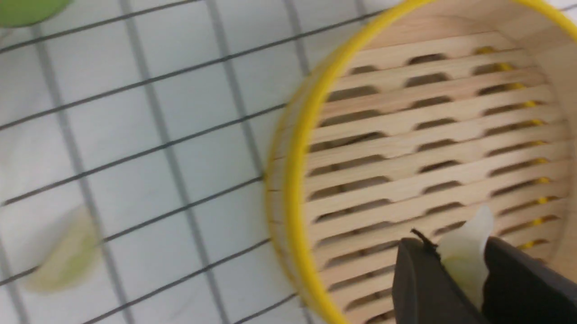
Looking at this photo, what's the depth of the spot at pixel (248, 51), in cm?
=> 26.1 centimetres
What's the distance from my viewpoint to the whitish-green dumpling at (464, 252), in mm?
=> 113 millimetres
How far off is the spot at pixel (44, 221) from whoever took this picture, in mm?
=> 227 millimetres
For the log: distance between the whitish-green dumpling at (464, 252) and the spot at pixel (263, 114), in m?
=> 0.172 metres
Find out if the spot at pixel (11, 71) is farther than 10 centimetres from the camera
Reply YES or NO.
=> YES
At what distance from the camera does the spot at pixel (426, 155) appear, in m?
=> 0.254 metres
